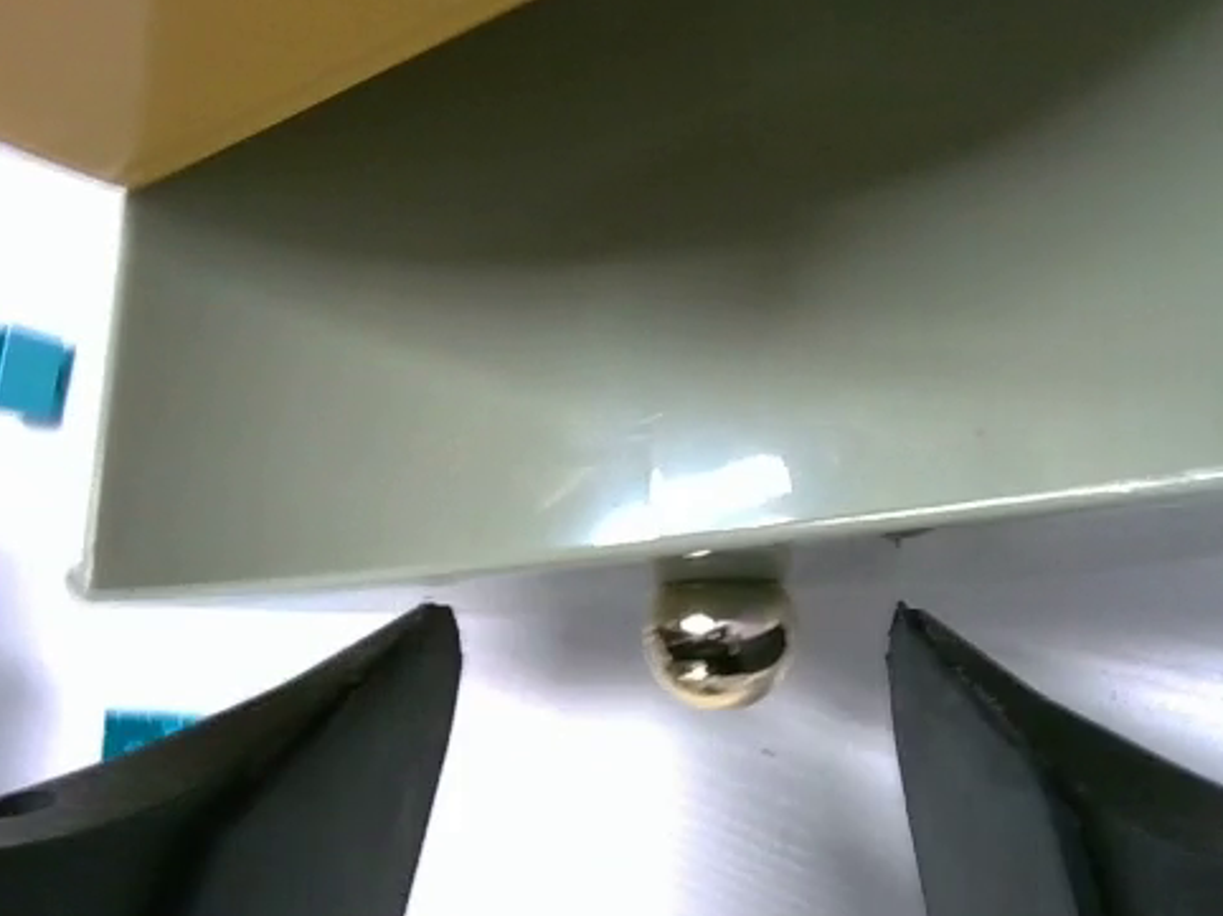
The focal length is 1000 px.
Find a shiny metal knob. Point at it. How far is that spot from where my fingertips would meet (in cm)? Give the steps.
Where the fingertips would meet: pixel (671, 633), depth ≈ 14.9 cm
Shiny metal knob: pixel (716, 633), depth ≈ 14.2 cm
Ahead = object depth - fingertip depth = 14.2 - 14.9 = -0.7 cm
Right of the fingertips ≈ 0.7 cm
Down from the fingertips ≈ -0.1 cm
Straight-line distance = sqrt(ahead^2 + right^2 + down^2) = sqrt((-0.7)^2 + 0.7^2 + (-0.1)^2) = 1.0 cm
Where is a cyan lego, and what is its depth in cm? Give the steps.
Location: (16, 369)
Edges: (8, 411), (28, 330)
Apparent span = sqrt((28 - 8)^2 + (411 - 330)^2) = 83 px
Actual span ≈ 3.1 cm
Distance = focal length * actual span / apparent span = 1000 * 3.1 / 83 = 37.3 cm
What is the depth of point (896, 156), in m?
0.19
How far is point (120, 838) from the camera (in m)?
0.07
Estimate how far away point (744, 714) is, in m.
0.21
